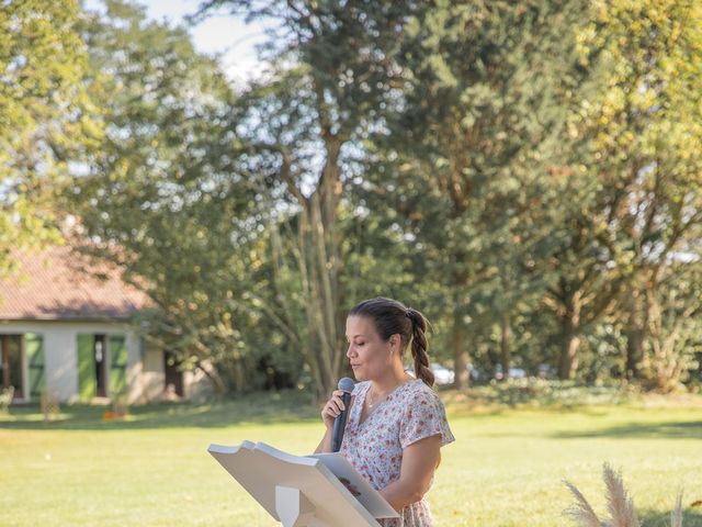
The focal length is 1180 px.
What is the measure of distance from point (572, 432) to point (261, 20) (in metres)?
11.8

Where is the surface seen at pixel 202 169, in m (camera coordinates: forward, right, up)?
(28.45, -3.58, 2.26)

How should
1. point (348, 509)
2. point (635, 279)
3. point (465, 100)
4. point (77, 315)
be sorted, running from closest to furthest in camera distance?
point (348, 509) < point (465, 100) < point (635, 279) < point (77, 315)

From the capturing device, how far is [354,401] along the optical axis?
4.53m

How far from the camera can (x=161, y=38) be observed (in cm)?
2969

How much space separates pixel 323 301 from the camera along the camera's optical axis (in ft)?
90.8

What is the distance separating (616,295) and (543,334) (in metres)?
3.96

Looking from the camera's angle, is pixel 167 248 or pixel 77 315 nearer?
pixel 167 248

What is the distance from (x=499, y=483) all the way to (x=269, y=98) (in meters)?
18.2

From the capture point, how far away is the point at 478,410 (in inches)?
1064

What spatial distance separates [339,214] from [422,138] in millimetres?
4114

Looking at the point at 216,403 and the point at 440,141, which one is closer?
the point at 440,141

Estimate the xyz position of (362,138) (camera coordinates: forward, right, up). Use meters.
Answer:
(26.56, 0.26, 2.80)

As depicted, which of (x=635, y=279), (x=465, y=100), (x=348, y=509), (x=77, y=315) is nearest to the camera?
(x=348, y=509)

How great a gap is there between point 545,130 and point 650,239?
5398 mm

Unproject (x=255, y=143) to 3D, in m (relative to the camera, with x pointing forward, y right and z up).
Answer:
(28.42, -2.31, 2.89)

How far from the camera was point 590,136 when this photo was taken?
26891mm

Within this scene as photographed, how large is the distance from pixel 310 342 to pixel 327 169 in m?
4.07

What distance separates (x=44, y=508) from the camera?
1136 centimetres

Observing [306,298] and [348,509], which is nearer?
[348,509]

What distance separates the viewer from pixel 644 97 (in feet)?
48.9

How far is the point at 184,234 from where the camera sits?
29.9 m

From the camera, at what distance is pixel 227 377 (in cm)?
3359
